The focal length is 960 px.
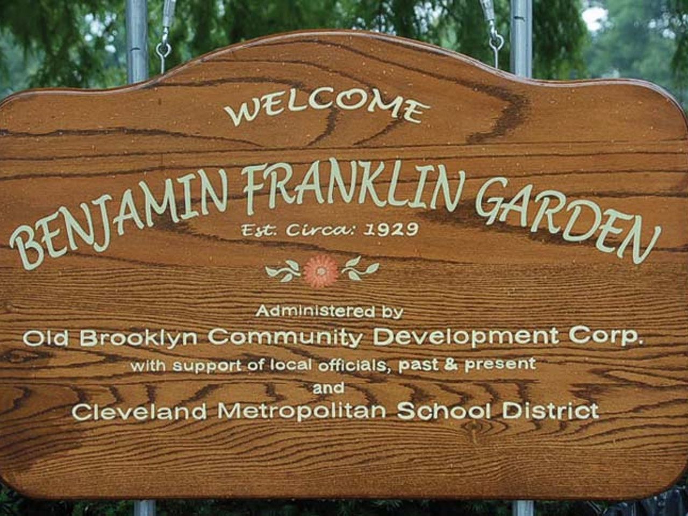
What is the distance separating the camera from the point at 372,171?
2117mm

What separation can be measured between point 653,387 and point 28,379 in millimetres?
1385

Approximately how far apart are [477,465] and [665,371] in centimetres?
46

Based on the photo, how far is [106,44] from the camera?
4297 mm

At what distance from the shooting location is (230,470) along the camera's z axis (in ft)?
7.06

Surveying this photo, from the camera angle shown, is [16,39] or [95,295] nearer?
[95,295]

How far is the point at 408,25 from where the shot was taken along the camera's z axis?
3.97 metres

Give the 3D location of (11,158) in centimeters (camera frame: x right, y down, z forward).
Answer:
(-75, -22, 216)

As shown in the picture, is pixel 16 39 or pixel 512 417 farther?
pixel 16 39

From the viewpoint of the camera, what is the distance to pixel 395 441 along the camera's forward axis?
6.99ft

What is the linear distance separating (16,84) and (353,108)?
1689cm

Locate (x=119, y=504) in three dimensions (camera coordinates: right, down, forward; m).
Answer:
(-0.71, 0.78, 3.03)

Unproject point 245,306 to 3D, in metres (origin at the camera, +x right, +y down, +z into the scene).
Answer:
(-0.22, 0.11, 2.13)

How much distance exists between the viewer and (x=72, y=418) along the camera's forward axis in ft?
7.09

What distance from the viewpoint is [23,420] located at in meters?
2.17

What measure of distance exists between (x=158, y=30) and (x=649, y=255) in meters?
2.81

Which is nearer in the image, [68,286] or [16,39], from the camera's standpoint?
[68,286]

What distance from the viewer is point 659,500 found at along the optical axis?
9.02ft

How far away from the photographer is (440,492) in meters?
2.13

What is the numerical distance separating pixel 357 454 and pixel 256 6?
2422mm

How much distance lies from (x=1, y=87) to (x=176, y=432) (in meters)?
10.8
